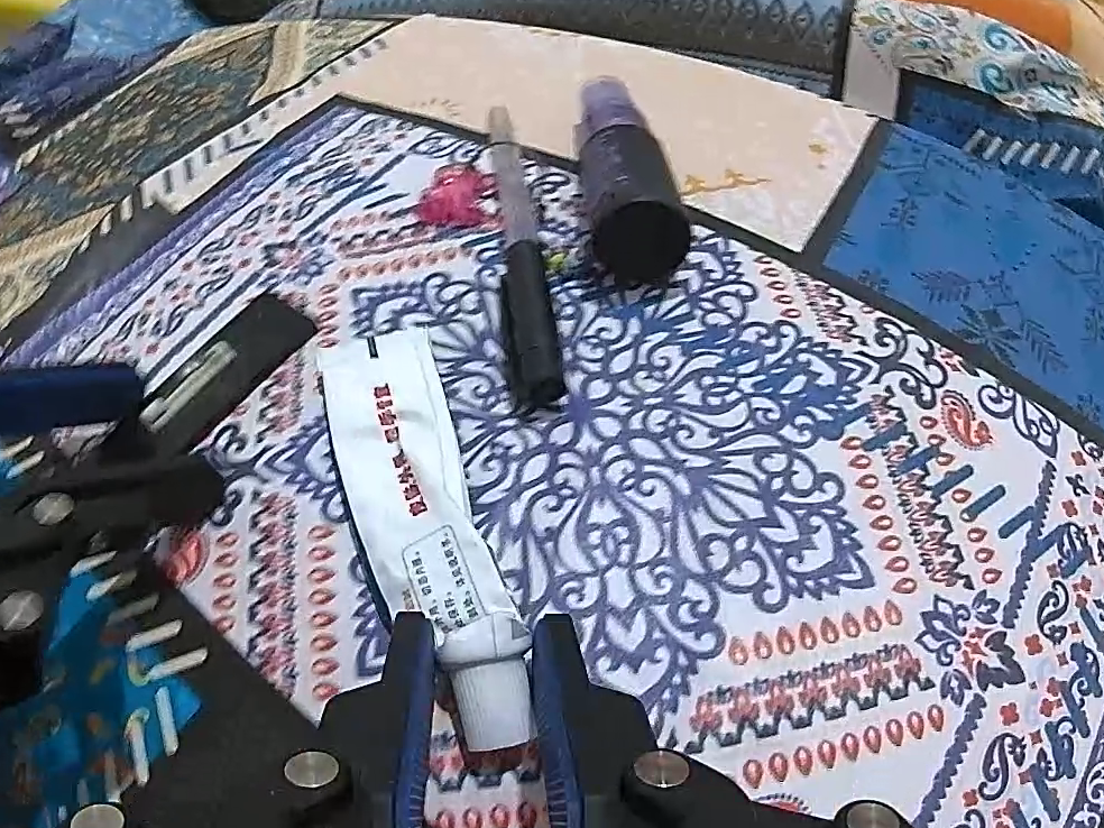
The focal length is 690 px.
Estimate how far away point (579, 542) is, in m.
0.14
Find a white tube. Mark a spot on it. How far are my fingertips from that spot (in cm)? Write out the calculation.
Where the fingertips would meet: at (477, 658), depth: about 12.9 cm
White tube: at (395, 447), depth: about 14.8 cm
Ahead = object depth - fingertip depth = 14.8 - 12.9 = 1.9 cm
Right of the fingertips: about -1.7 cm
Down from the fingertips: about -4.1 cm
Distance = sqrt(ahead^2 + right^2 + down^2) = sqrt(1.9^2 + (-1.7)^2 + (-4.1)^2) = 4.8 cm
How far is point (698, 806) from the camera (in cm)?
6.8
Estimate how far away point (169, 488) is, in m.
0.14
